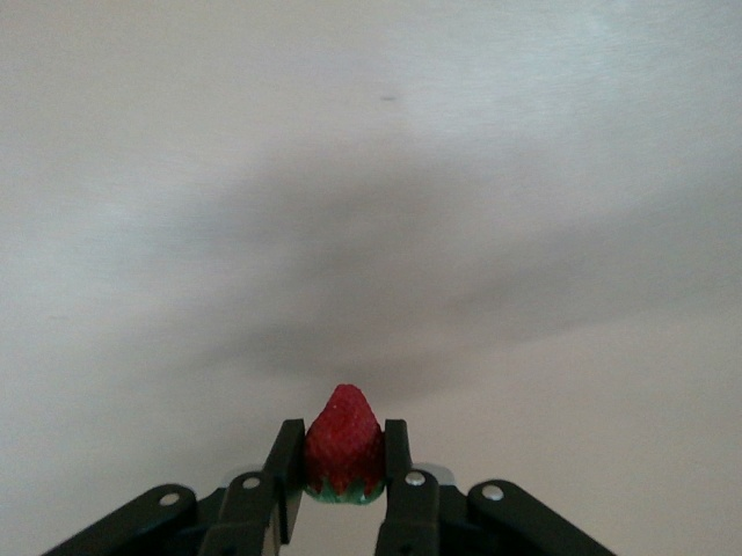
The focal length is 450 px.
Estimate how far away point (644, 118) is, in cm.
19.3
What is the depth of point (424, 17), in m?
0.190
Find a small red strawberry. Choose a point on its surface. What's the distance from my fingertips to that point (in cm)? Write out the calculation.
Where the fingertips would meet: pixel (344, 443), depth: about 16.4 cm
Small red strawberry: pixel (343, 443), depth: about 14.0 cm
Ahead = object depth - fingertip depth = 14.0 - 16.4 = -2.4 cm
Right of the fingertips: about 0.1 cm
Down from the fingertips: about -0.9 cm
Straight-line distance = sqrt(ahead^2 + right^2 + down^2) = sqrt((-2.4)^2 + 0.1^2 + (-0.9)^2) = 2.6 cm
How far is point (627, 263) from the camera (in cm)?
21.3
